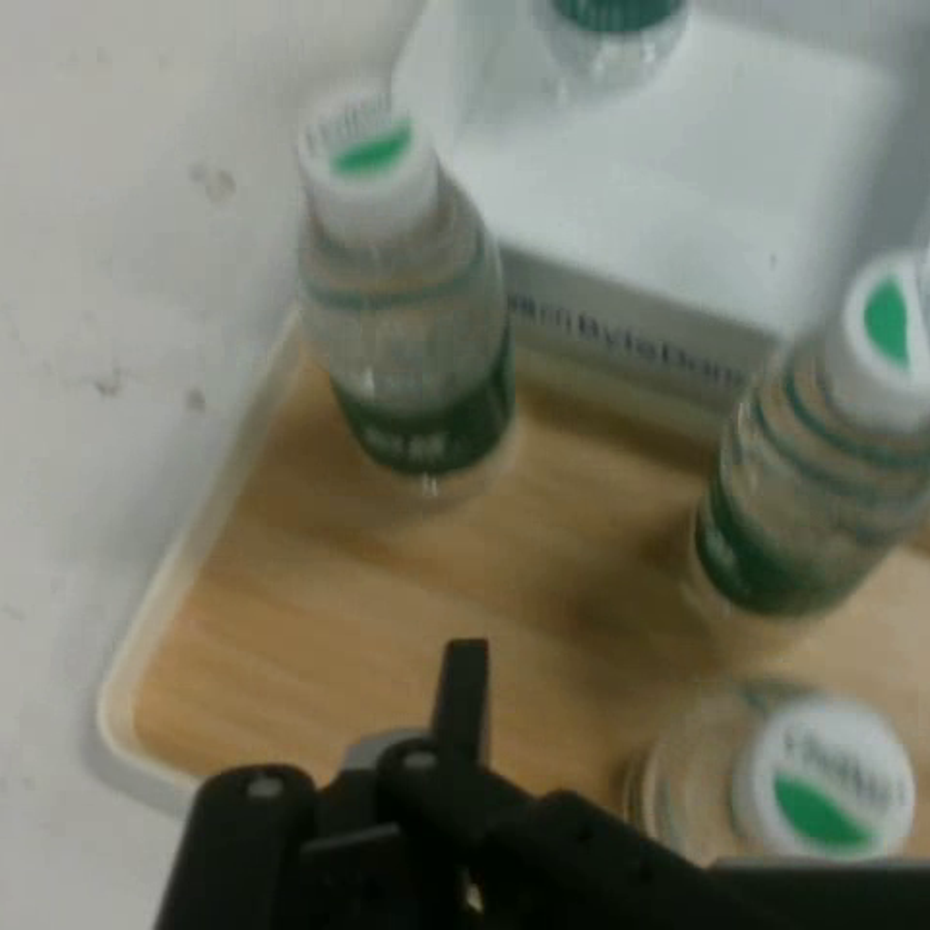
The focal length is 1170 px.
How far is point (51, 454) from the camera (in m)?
0.455
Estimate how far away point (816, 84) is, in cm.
49.5
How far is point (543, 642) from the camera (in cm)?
42.4
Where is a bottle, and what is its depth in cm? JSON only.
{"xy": [402, 279], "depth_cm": 29.7}
